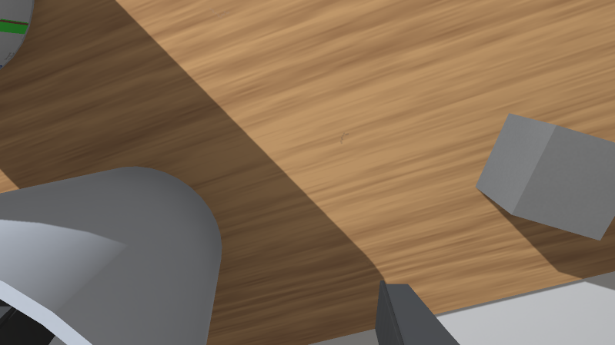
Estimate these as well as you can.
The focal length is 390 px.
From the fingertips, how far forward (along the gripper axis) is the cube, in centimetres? 3.9
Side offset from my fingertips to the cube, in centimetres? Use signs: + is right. +8.9
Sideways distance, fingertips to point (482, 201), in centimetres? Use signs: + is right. +8.5
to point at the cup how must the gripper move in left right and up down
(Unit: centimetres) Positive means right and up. [-1.9, +1.3]
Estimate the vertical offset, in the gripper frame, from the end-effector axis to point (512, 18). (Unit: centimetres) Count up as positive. +5.1
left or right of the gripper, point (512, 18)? right
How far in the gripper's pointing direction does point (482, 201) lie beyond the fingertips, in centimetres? 6.3
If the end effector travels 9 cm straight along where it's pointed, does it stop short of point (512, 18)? no
